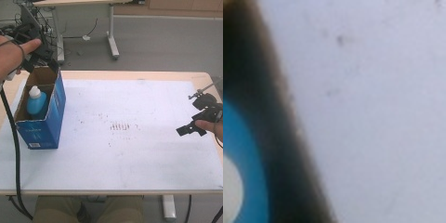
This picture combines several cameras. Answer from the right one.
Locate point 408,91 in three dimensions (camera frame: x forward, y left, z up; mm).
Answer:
(376, -60, 17)

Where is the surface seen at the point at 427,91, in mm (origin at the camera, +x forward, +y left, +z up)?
(380, -77, 17)

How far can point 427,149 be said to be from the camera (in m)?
0.38

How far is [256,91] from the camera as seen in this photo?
345 millimetres

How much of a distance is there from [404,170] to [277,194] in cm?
10.3

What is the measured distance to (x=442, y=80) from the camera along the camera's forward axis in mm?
384

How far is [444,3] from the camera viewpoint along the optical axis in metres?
0.38

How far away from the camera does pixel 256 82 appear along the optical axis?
34.4 cm

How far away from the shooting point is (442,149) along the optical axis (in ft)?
1.27

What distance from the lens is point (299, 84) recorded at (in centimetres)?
35.2

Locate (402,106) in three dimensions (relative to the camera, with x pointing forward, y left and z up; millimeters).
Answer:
(375, -54, 5)

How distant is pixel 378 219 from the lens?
1.231 feet

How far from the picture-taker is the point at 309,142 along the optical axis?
35.5 centimetres
